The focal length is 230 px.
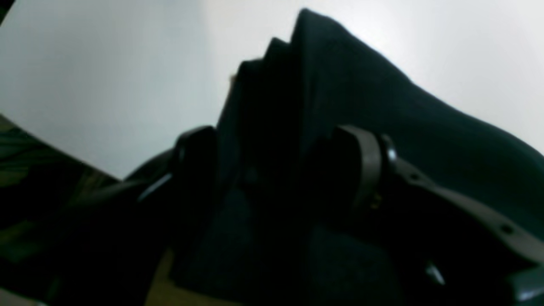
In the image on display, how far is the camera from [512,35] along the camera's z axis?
156 mm

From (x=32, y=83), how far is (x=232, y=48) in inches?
4.18

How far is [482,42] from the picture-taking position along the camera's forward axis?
0.154 metres

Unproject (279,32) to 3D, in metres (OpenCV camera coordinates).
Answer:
(0.001, -0.072, 0.135)

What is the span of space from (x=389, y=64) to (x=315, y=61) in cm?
5.0

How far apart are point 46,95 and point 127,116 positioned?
0.137ft

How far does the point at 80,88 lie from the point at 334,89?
0.135 m

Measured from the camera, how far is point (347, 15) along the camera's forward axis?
142 mm

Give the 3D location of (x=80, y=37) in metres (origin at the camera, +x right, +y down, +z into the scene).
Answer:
(-0.104, -0.063, 0.121)

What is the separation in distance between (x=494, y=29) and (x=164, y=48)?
0.706ft

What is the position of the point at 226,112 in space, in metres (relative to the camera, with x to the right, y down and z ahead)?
(-0.026, -0.022, 0.121)

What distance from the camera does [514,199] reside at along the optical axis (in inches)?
5.36

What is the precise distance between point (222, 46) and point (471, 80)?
0.535ft

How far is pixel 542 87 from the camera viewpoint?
0.519ft

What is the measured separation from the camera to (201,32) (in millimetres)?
130

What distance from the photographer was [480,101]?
0.152 meters

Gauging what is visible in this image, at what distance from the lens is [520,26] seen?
0.158 metres

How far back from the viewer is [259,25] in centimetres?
13.4
